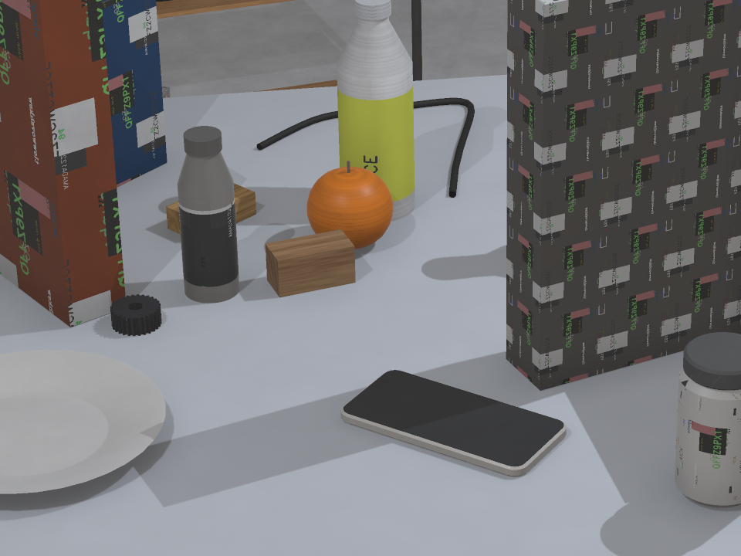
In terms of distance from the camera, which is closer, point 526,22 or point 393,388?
point 526,22

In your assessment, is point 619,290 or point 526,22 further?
point 619,290

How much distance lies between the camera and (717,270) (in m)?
1.869

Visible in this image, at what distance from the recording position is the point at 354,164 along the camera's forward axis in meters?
2.072

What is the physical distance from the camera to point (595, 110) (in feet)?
5.746

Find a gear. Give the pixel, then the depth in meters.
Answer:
(136, 315), 1.926 meters

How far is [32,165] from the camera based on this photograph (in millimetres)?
1909

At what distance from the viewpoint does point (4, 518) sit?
1708 mm

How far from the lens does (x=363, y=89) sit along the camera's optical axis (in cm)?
203.4

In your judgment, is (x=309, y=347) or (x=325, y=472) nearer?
(x=325, y=472)

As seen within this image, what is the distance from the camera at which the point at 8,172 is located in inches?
76.77

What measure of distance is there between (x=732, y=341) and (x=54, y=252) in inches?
21.94

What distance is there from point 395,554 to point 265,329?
328 millimetres

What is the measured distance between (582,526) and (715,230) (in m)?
0.290

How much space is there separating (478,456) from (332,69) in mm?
2193

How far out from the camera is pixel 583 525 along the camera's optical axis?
1.684 m

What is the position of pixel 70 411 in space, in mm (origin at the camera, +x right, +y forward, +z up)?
(-223, 1823, -100)

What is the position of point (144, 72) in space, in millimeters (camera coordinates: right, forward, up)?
(-198, 2146, 180)
